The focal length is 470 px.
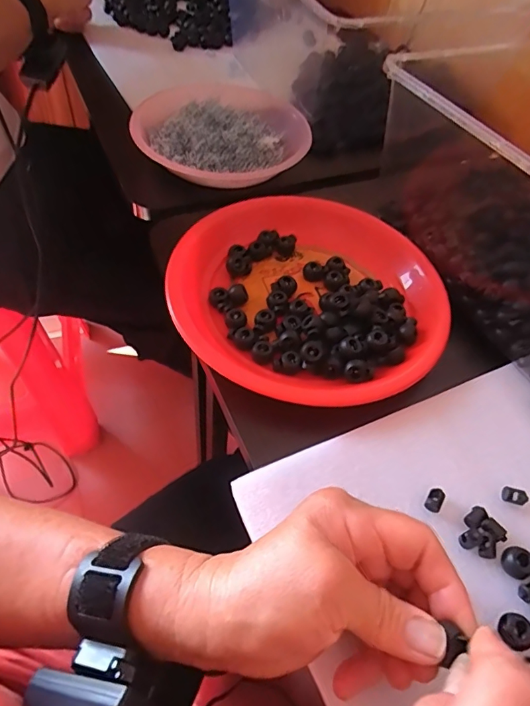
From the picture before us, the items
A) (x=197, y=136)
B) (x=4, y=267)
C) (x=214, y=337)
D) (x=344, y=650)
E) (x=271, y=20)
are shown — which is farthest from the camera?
(x=271, y=20)

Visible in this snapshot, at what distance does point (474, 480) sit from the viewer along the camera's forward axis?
314mm

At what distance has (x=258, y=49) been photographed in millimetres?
747

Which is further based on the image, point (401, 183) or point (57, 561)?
point (401, 183)

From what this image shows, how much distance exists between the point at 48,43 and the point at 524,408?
1.958 ft

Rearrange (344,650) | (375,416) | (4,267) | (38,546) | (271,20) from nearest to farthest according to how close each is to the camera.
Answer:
(344,650)
(38,546)
(375,416)
(4,267)
(271,20)

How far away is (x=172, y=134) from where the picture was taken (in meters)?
0.499

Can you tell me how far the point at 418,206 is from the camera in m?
0.468

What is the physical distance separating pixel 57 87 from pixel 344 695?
51.82 inches

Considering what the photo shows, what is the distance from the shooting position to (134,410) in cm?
116.5

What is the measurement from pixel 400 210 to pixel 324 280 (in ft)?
0.401

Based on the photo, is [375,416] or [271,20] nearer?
[375,416]

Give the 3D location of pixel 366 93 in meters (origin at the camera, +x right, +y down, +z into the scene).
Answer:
(0.132, -0.339, 0.614)

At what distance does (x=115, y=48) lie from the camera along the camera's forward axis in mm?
711

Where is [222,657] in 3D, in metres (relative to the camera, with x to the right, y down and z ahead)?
(-0.019, 0.138, 0.214)

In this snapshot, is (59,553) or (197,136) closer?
(59,553)

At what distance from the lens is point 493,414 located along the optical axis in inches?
13.76

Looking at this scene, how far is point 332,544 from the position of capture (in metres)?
0.213

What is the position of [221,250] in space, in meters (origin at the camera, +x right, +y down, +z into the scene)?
(-0.040, -0.095, 0.434)

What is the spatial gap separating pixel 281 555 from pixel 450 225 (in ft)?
1.166

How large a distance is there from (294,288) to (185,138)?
21.6 centimetres

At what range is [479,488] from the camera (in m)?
0.311

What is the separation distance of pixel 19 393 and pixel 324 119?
2.330 ft
